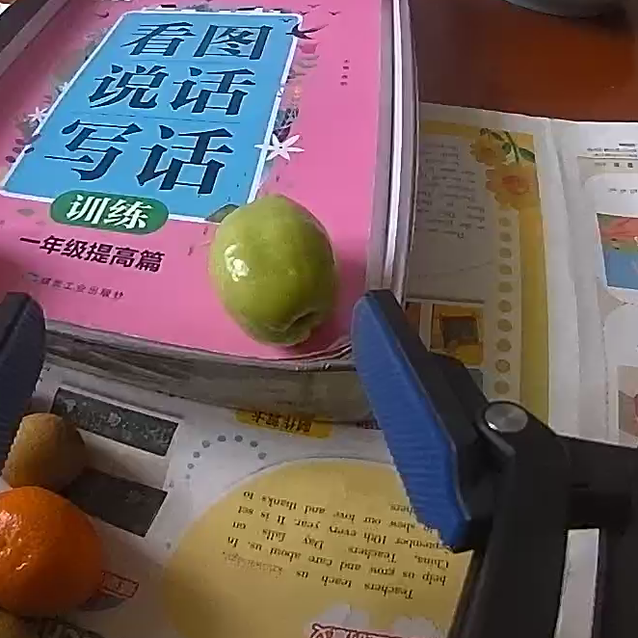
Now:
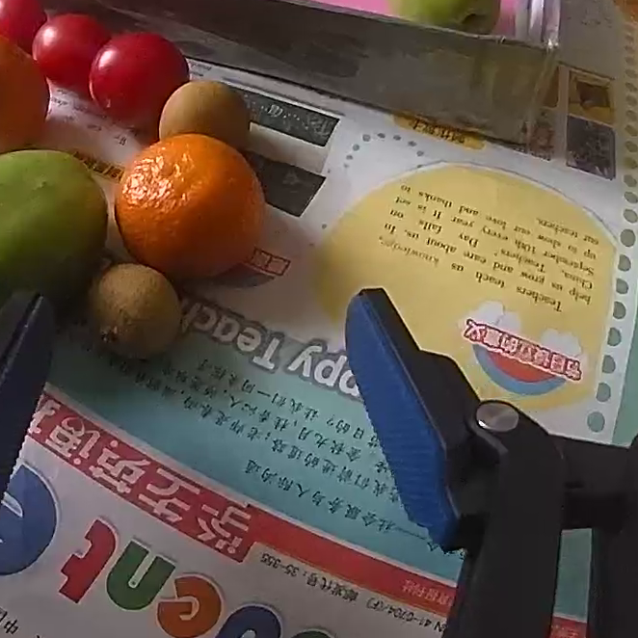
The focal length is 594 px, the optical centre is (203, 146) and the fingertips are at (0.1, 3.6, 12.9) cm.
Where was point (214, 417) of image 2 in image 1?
out of view
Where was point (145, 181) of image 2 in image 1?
out of view
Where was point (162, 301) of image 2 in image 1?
out of view
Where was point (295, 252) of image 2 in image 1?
[143, 573]
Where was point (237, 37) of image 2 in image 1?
[67, 352]
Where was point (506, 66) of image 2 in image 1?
[336, 384]
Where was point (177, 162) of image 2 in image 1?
[15, 525]
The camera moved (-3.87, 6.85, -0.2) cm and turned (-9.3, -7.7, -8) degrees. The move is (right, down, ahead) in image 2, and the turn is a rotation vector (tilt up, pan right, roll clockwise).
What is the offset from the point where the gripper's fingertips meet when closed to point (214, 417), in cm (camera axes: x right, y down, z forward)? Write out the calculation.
In image 1: out of view, so can't triangulate
Depth by eye ~ 13.1 cm
Right of the camera ~ 0.3 cm
Down from the camera ~ 6.5 cm
From the fingertips = (right, down, depth) - fingertips = (0.3, 6.5, 13.1) - (0.1, 3.6, 12.9) = (0.2, 2.9, 0.2) cm
Would closing now pinch that exact spot? no
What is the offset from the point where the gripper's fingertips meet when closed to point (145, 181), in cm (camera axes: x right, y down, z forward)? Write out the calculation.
In image 1: out of view, so can't triangulate
Depth by eye ~ 14.8 cm
Right of the camera = (x - centre x) * depth / focal length = (145 - 203) * 14.8 / 594 = -1.4 cm
Down from the camera = (y - centre y) * depth / focal length = (181 - 146) * 14.8 / 594 = 0.9 cm
From the fingertips = (right, down, depth) - fingertips = (-1.4, 0.9, 14.8) - (0.1, 3.6, 12.9) = (-1.5, -2.7, 1.9) cm
Would closing now pinch that exact spot? no
